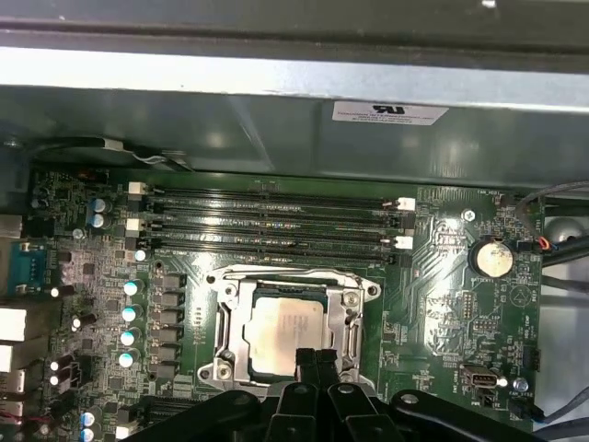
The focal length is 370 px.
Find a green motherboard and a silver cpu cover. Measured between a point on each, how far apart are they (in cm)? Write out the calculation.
Green motherboard: pixel (455, 312), depth ~ 20.9 cm
Silver cpu cover: pixel (259, 338), depth ~ 20.6 cm
Gap across the image ~ 11.3 cm
Depth gap = 20.9 - 20.6 = 0.3 cm
Distance = sqrt(gap across the image**2 + depth gap**2) = sqrt(11.3**2 + 0.3**2) = 11.3 cm
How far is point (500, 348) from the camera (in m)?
0.208
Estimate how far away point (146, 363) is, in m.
0.215
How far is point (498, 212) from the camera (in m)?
0.209
